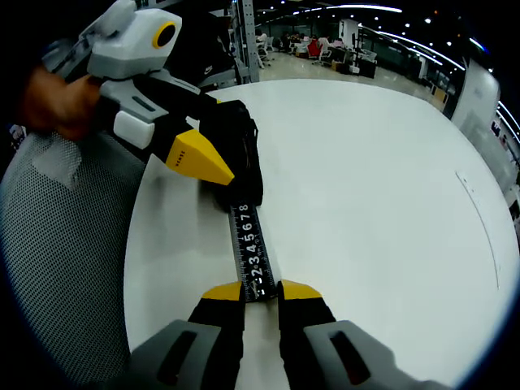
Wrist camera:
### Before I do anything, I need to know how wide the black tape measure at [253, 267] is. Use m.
0.024 m

